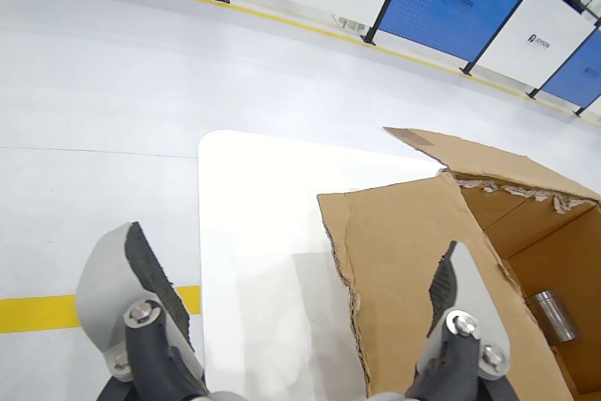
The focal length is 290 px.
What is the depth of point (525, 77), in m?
3.829
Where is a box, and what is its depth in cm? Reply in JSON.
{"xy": [412, 243], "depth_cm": 21.6}
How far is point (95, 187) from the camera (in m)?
1.019
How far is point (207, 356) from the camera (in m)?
0.247
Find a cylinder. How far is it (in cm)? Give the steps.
Position in the image: (552, 315)
Edge pixels: (538, 293), (566, 341)
Apparent size = sqrt((566 - 538)^2 + (341 - 293)^2) = 56 px
True size ≈ 7.0 cm
Distance from the camera = focal length * true size / apparent size = 290 * 7.0 / 56 = 36.2 cm
